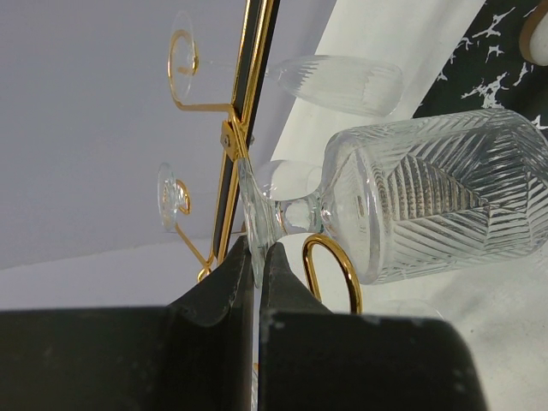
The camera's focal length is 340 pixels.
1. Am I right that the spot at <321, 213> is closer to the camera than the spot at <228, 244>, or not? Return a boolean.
true
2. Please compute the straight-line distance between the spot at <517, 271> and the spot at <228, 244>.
around 26.7 cm
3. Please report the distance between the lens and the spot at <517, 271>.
around 30.7 cm
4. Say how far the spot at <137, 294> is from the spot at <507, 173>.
around 63.5 cm
